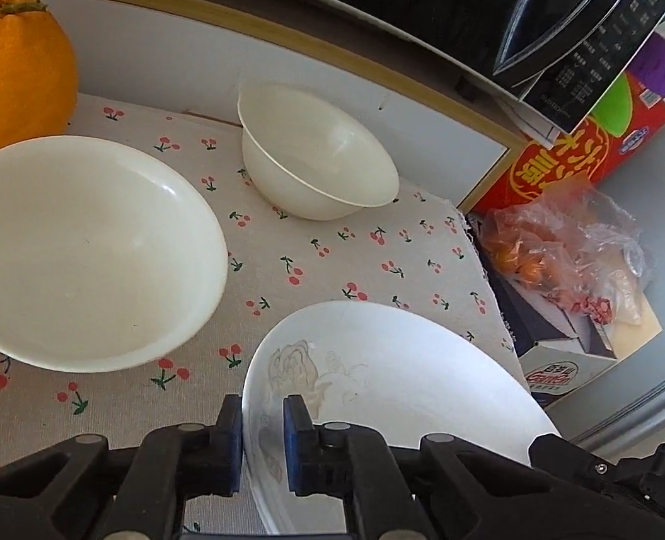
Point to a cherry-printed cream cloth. (318, 273)
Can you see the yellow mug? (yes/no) No
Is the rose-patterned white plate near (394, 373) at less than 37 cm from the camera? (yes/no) Yes
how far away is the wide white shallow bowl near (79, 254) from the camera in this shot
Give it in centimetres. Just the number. 19.3
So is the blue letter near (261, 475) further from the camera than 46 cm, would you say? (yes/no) Not found
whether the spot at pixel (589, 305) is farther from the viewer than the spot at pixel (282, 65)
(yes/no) Yes
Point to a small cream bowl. (318, 153)
